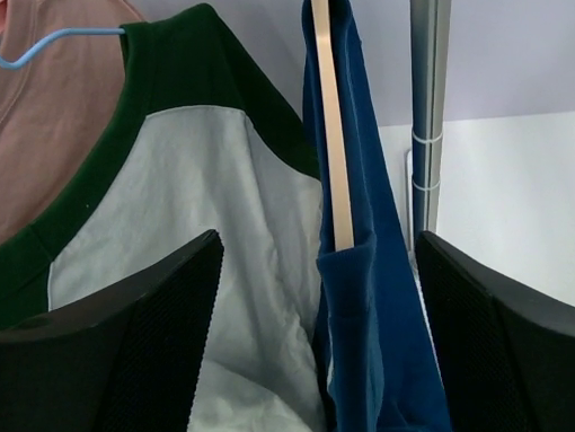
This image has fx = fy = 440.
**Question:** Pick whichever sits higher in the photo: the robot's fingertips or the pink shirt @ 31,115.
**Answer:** the pink shirt @ 31,115

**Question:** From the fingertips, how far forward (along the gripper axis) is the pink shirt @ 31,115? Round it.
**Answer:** 0.15 metres

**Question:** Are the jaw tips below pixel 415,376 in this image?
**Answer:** no

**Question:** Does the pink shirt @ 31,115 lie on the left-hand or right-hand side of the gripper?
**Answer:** left

